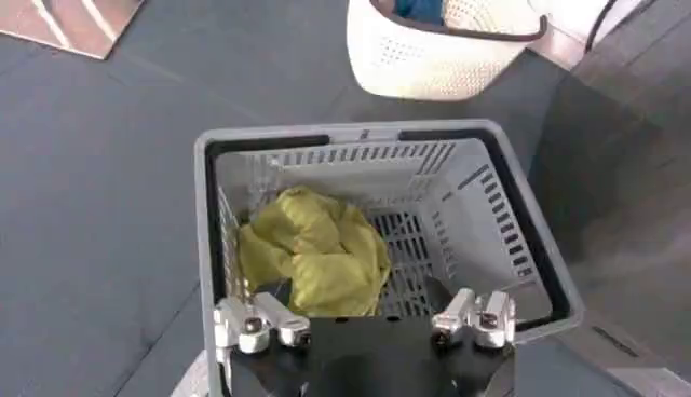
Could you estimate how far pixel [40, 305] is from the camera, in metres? 0.507m
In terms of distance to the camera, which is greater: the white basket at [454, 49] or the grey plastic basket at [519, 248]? The white basket
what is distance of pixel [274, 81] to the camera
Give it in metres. 0.798m
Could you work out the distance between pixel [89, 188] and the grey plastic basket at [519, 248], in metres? 0.693m
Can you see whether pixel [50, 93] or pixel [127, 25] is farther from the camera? Pixel [127, 25]
